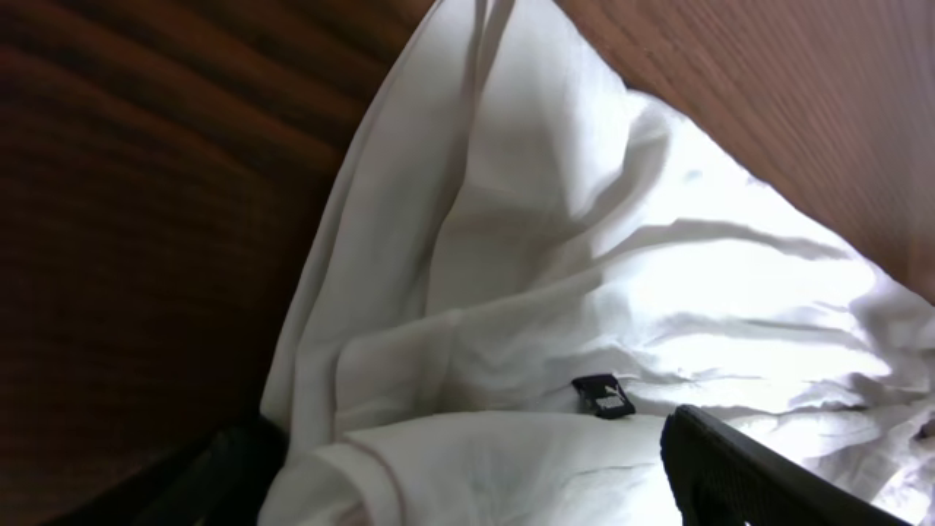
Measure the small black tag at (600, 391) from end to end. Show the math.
Actual span ≈ 1.3 cm
Opposite edges: (592, 376), (616, 418)
Span in the image = √((616 - 592)² + (418 - 376)²) = 48 px
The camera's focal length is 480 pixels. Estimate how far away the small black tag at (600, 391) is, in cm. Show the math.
Distance from the camera = focal length · actual span / span in the image = 480 · 1.3 / 48 = 13.0 cm
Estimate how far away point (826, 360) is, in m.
0.24
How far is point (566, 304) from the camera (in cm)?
12.4
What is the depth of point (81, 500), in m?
0.08
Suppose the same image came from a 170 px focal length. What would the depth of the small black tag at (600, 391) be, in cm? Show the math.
Distance from the camera = focal length · actual span / span in the image = 170 · 1.3 / 48 = 4.6 cm
